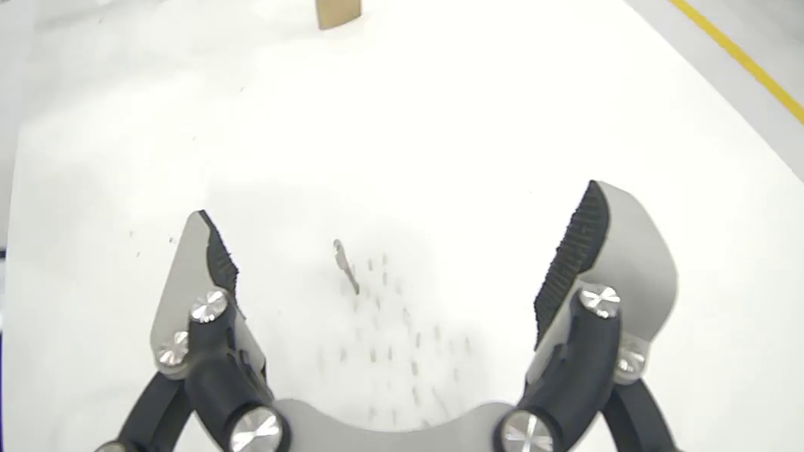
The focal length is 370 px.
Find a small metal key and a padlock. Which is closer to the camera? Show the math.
Small metal key: pixel (340, 251), depth: about 23.7 cm
Padlock: pixel (336, 5), depth: about 34.0 cm
Comparison: 23.7 < 34.0
Closer to the camera: small metal key
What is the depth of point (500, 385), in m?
0.202
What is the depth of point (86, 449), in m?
0.182
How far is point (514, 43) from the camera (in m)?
0.342
